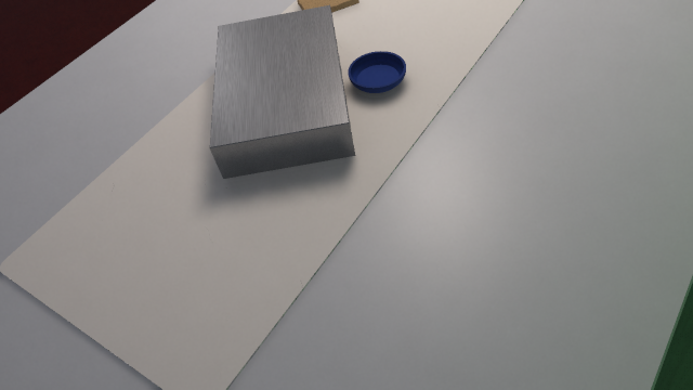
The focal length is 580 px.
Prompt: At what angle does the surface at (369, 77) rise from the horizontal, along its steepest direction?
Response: 0 deg

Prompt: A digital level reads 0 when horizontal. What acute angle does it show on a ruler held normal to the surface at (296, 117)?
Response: 90 deg

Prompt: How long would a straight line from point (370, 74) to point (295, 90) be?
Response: 11.7 cm

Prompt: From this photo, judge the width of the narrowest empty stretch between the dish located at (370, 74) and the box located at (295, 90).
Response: 0.7 cm

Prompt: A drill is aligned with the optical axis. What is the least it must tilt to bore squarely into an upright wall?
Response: 49 deg

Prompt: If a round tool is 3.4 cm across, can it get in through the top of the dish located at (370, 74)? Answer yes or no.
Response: yes

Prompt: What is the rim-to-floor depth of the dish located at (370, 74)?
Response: 1.3 cm

